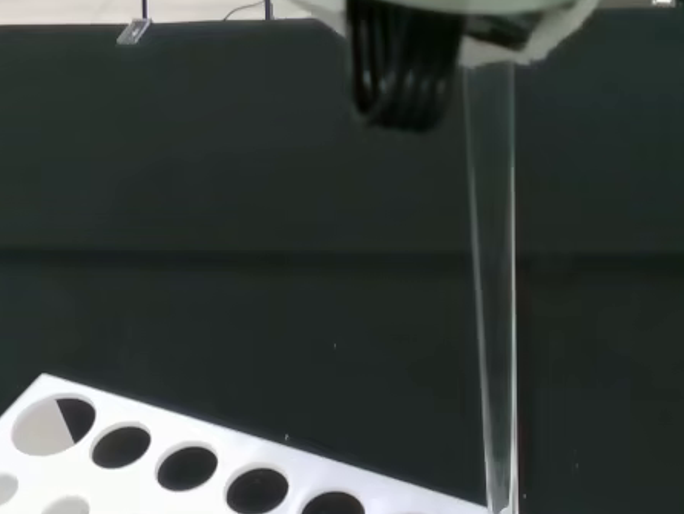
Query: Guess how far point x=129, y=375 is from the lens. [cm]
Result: 50.1 centimeters.
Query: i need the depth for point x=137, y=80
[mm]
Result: 773 millimeters.
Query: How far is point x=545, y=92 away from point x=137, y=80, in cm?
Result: 32.8 centimeters.
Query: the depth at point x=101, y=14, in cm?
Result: 276.9 centimeters.
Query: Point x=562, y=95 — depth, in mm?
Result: 689 millimeters.
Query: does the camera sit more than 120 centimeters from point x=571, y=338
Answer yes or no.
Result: No.
